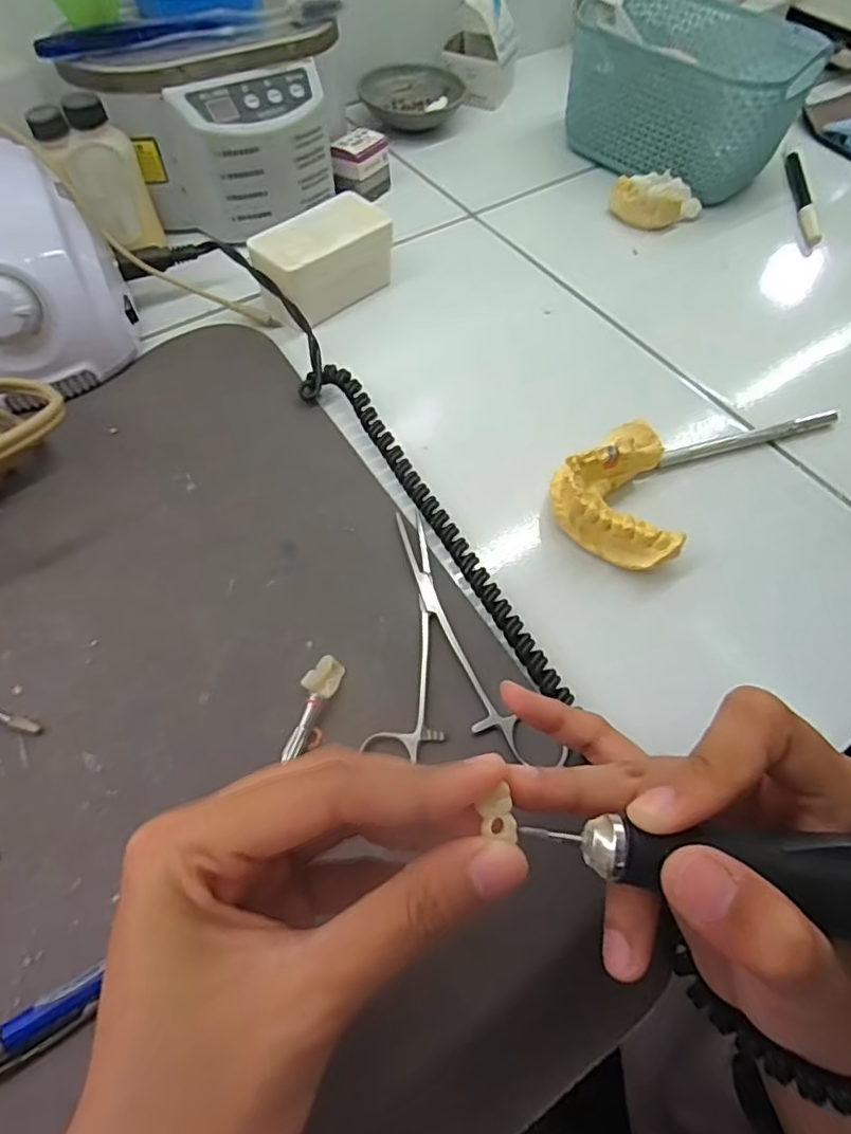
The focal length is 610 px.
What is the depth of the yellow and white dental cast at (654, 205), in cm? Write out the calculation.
Edges: (608, 205), (702, 205)
Physical size ≈ 6.8 cm
Size in the image = 702 − 608 = 94 px
Distance from the camera = focal length × physical size ÷ size in the image = 610 × 6.8 ÷ 94 = 44.1 cm
